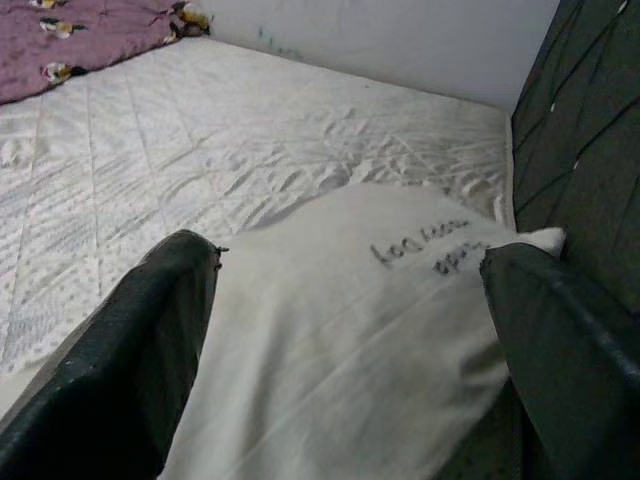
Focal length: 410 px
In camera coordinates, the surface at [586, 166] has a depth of 495 millimeters.
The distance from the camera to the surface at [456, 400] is 318 millimeters.
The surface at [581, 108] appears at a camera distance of 577 millimeters.
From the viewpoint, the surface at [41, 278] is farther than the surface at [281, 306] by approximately 210 millimeters.
